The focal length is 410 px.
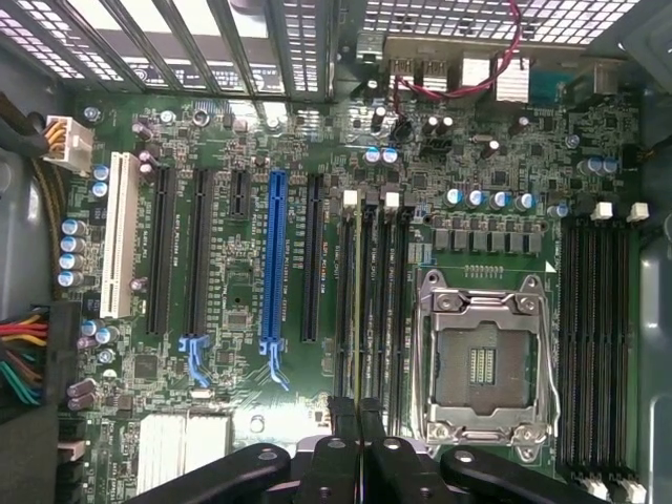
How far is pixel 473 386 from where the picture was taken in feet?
0.744

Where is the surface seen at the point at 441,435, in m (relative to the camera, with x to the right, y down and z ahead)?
(0.058, 0.097, 0.224)

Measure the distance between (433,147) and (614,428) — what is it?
187mm

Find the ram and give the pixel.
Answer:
(358, 305)

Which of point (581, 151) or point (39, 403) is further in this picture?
point (581, 151)

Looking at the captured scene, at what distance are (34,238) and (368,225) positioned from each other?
0.573 ft

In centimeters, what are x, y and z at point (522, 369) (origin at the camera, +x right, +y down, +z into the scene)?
(10.4, 6.2, 22.8)

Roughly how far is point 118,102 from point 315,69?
11.7 cm

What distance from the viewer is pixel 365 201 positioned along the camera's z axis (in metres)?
0.214

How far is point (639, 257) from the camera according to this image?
23.6 centimetres

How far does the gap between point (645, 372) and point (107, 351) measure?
298mm

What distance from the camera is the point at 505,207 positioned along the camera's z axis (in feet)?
0.769

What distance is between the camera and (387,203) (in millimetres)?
214

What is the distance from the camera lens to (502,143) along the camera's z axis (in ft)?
0.777

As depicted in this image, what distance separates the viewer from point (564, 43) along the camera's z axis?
202mm

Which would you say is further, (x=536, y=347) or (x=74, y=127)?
(x=536, y=347)

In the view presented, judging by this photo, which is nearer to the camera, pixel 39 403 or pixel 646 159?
pixel 39 403

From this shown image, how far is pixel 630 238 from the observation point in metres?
0.236
